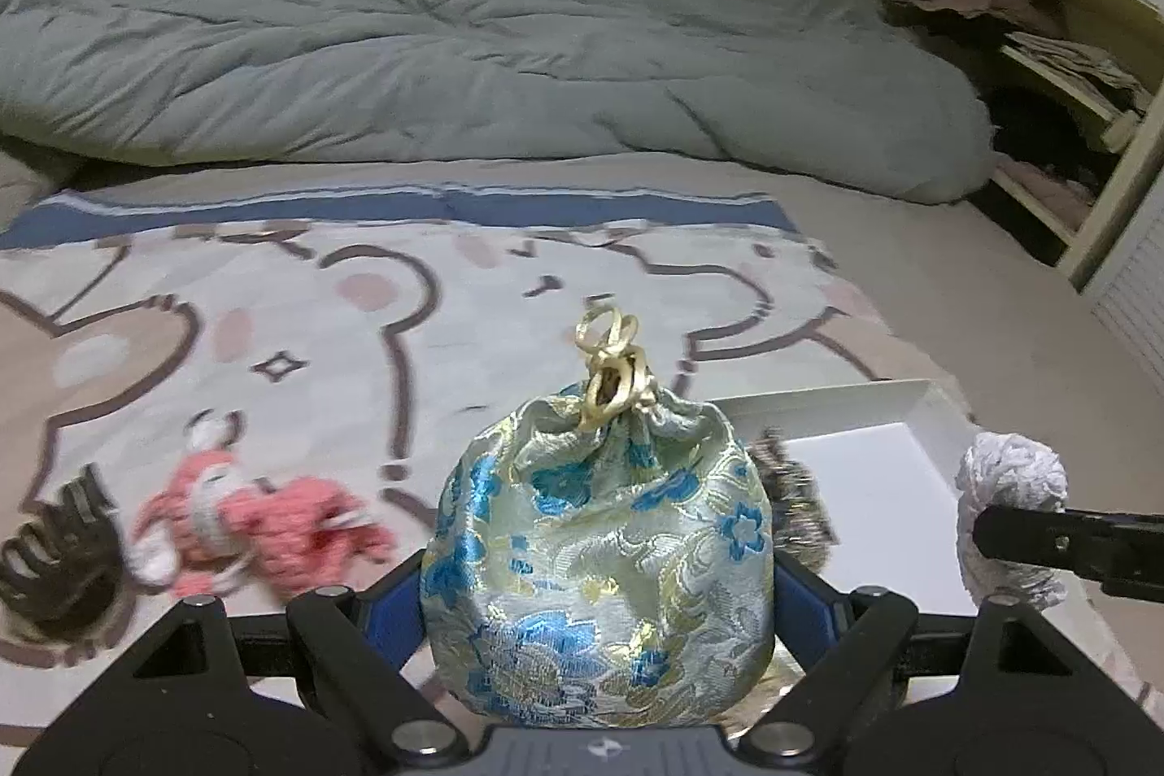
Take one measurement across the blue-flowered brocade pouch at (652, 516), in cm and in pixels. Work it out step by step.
Physical span: about 6.9 cm
Opposite edges: (438, 519), (769, 515)
Span in the image = sqrt((769 - 438)^2 + (519 - 515)^2) = 331 px
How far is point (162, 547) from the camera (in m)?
0.243
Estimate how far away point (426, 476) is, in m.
0.336
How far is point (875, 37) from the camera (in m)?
0.976
